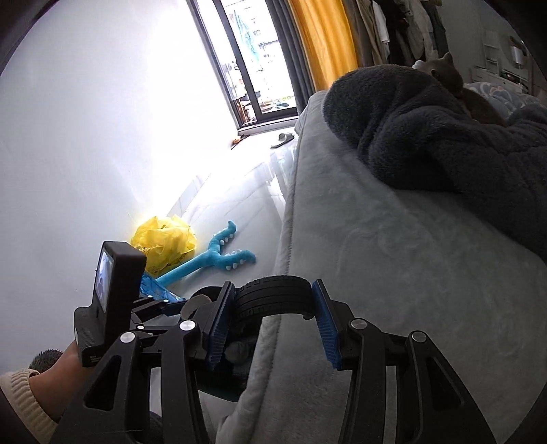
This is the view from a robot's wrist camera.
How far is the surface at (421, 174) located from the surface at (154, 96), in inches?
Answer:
approx 57.4 inches
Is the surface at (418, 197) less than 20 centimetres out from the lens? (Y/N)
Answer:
N.
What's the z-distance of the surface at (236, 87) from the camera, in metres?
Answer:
It's about 1.876 metres away.
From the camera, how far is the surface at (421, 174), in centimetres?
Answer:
The surface at (421, 174) sits about 22.9 centimetres away.
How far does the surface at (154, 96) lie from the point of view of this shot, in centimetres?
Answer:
Maybe 98.9 centimetres.
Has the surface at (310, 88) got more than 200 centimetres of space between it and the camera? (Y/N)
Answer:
N.
